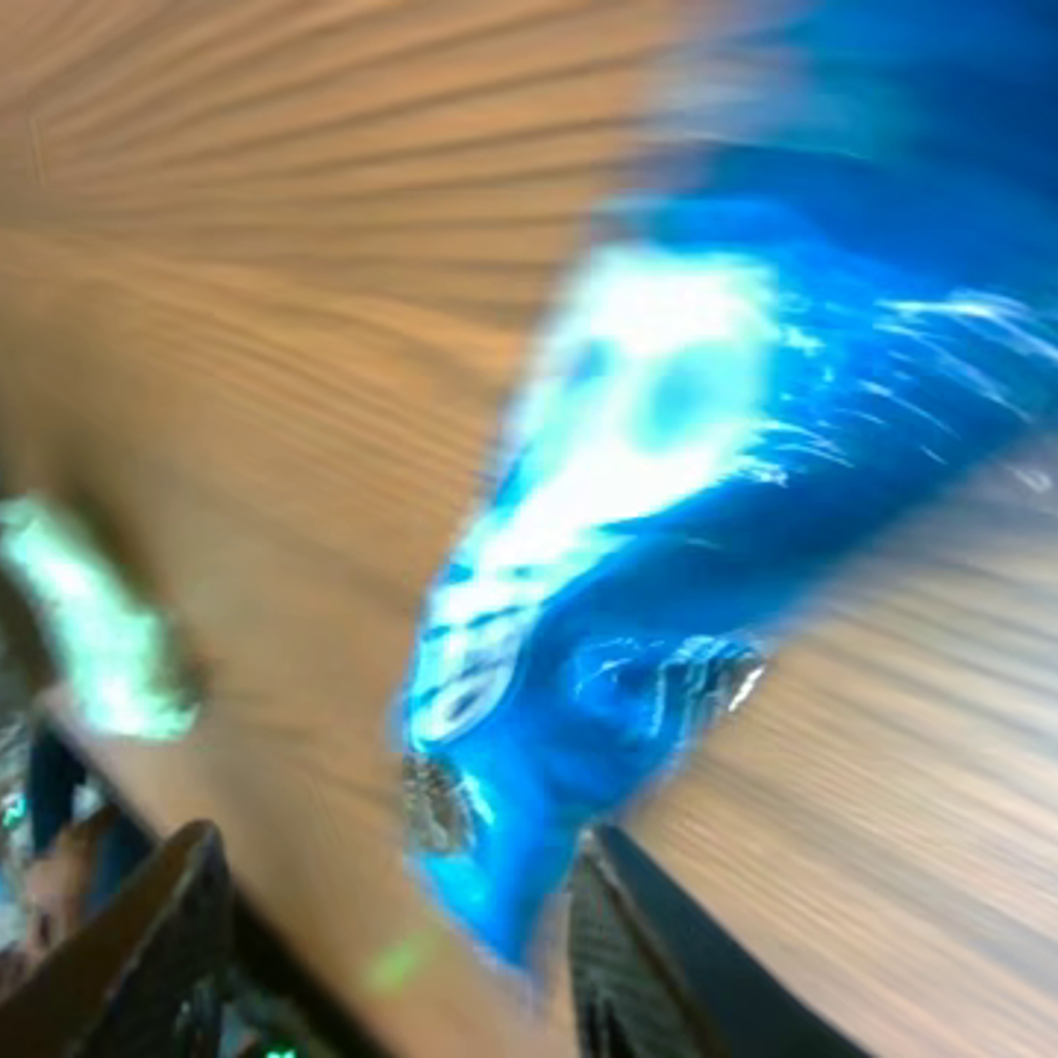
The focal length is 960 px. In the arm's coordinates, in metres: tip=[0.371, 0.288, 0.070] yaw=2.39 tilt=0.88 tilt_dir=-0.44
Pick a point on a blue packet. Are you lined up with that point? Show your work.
Blue packet: pixel (697, 559)
Where the gripper would land if lowered straight down: (759, 586)
Error right in the picture ~ -0.007 m
Error up in the picture ~ 0.003 m
Picture right, in the arm's axes = (cos(yaw), sin(yaw)) = (cos(2.39), sin(2.39)) = (-0.731, 0.683)
Picture up, in the arm's axes = (-sin(yaw), cos(yaw)) = (-0.683, -0.731)
Move = error right * picture right + error up * picture up = -0.007 * (-0.731, 0.683) + 0.003 * (-0.683, -0.731) = (0.003, -0.007) m
Target = tip + move = (0.371, 0.288) + (0.003, -0.007) = (0.374, 0.281) m
Length of the move = sqrt(0.003**2 + (-0.007)**2) = 0.008 m
Lined up (within 0.02 m)? 0.008 < 0.02, so yes
